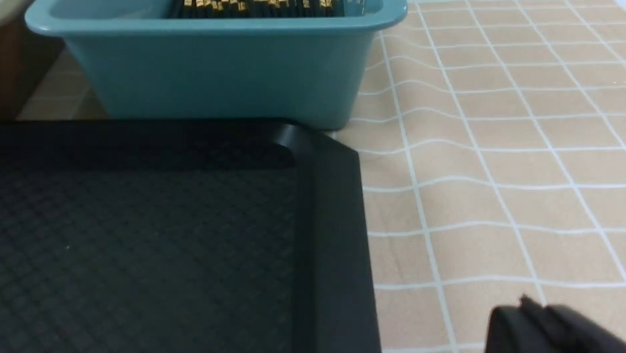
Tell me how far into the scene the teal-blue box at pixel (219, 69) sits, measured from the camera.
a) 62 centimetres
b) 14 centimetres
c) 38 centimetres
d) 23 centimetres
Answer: c
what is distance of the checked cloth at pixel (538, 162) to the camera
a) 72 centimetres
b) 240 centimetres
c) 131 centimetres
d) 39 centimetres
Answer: d
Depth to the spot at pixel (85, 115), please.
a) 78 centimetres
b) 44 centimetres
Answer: b
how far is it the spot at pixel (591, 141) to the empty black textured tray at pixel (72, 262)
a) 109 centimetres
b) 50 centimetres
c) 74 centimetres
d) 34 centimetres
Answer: d
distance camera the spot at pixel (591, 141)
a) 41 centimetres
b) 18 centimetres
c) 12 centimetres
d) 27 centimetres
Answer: a
